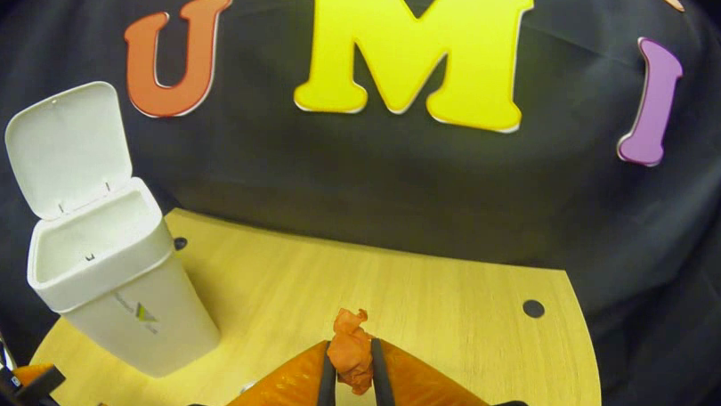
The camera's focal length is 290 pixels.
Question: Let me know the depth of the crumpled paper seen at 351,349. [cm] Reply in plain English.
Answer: The crumpled paper seen at 351,349 is at a depth of 11.5 cm.

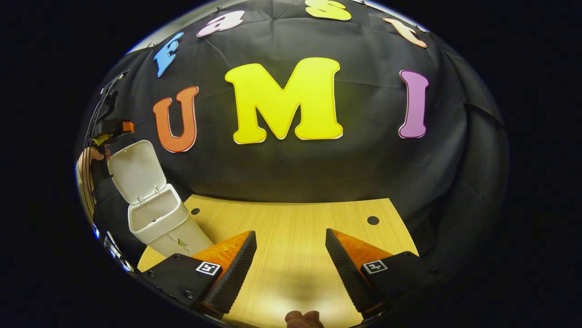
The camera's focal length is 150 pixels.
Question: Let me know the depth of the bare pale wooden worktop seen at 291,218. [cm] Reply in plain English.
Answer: The bare pale wooden worktop seen at 291,218 is at a depth of 58.6 cm.

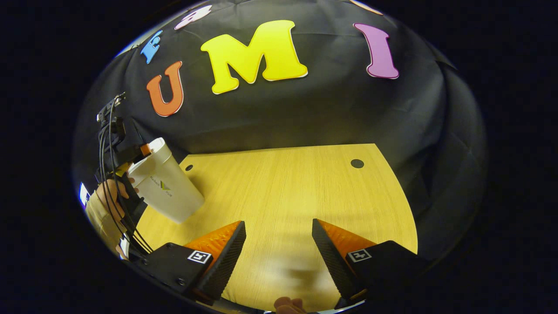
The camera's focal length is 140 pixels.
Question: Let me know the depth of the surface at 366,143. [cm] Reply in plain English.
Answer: The surface at 366,143 is at a depth of 57.9 cm.

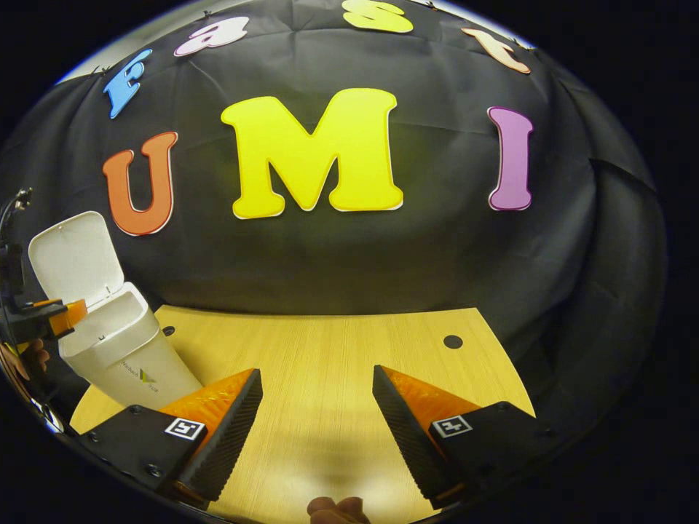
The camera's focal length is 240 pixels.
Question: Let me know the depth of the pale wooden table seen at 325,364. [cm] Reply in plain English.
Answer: The pale wooden table seen at 325,364 is at a depth of 50.0 cm.

